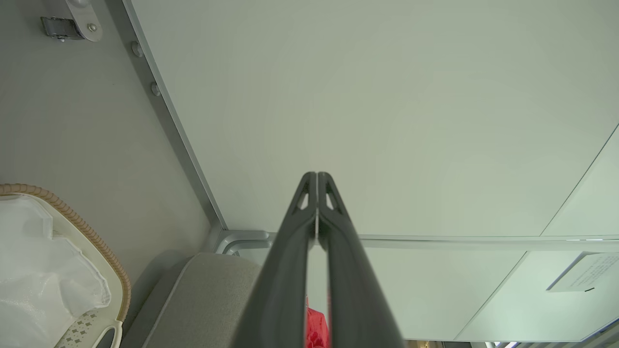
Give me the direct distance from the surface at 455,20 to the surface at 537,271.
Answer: Around 42.8 in.
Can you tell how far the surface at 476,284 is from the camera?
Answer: Around 39.0 in.
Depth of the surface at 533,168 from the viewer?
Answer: Around 24.8 in.
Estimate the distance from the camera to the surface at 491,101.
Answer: Around 20.9 in.
